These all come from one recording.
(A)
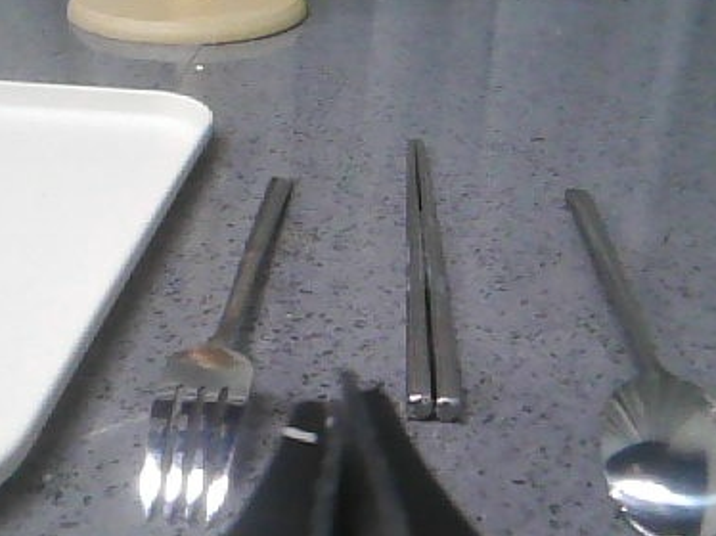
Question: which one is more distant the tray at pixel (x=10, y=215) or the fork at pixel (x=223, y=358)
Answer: The tray is the more distant one.

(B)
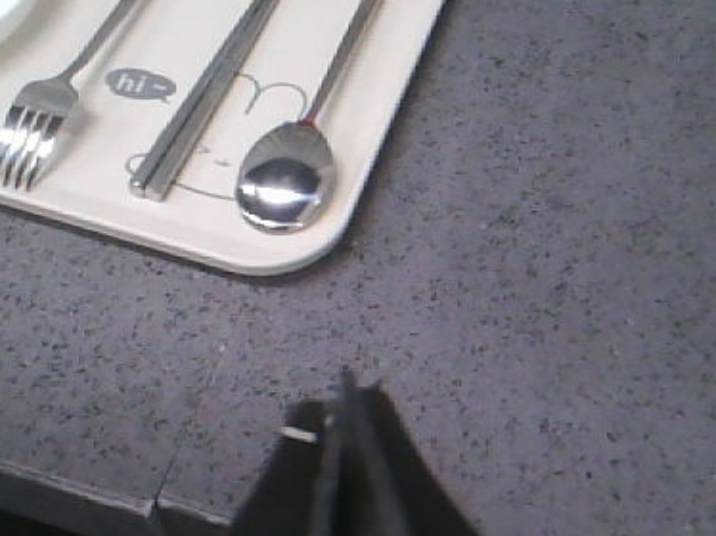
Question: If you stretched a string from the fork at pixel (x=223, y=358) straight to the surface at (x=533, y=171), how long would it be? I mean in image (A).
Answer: Roughly 19.4cm.

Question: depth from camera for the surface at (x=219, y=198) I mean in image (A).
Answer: About 36.4cm.

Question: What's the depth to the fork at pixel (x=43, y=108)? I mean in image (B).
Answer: 37.6cm, roughly.

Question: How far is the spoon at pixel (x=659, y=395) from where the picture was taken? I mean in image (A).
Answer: 26.2cm from the camera.

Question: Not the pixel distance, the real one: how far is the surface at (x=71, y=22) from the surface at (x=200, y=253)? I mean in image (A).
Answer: My estimate is 31.2cm.

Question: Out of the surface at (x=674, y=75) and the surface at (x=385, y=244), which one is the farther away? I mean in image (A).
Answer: The surface at (x=674, y=75) is farther.

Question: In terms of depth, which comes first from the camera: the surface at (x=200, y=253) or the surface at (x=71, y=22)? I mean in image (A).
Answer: The nearer one is the surface at (x=200, y=253).

